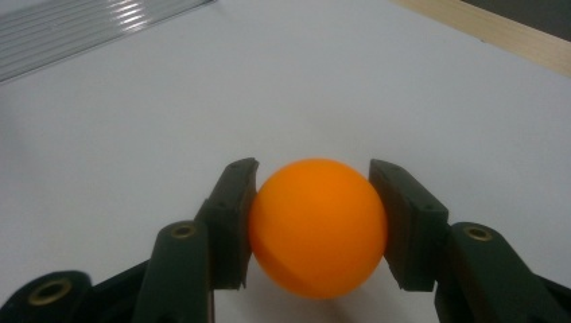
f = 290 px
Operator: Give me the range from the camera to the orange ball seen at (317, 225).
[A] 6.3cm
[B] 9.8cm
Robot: [A]
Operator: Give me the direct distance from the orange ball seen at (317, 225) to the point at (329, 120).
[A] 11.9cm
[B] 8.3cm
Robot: [A]
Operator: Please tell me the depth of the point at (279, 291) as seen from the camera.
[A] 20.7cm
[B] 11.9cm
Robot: [B]
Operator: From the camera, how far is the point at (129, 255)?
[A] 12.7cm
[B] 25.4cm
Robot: [A]
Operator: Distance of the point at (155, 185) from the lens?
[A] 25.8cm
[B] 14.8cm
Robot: [B]
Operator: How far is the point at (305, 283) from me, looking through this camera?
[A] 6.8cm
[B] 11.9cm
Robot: [A]
